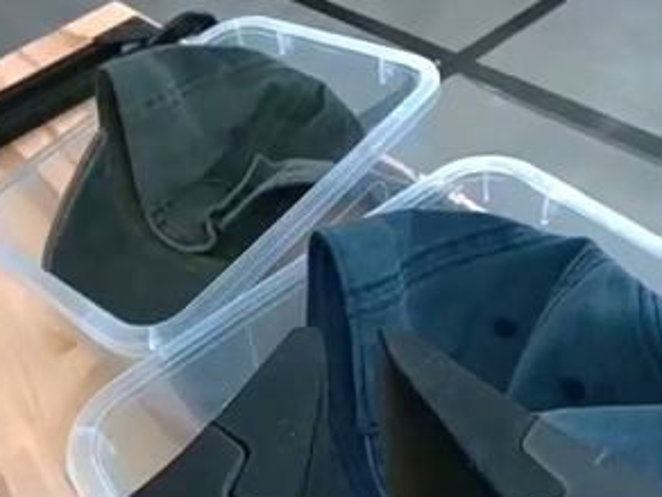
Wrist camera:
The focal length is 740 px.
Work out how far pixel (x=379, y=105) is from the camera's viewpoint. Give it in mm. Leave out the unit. 481
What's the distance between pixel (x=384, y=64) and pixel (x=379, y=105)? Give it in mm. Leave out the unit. 27
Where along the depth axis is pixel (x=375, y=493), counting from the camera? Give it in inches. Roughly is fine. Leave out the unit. 13
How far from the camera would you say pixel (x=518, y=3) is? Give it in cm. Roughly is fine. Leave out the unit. 243
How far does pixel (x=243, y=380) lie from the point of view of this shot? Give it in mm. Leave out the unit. 360
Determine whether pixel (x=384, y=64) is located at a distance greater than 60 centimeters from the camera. no
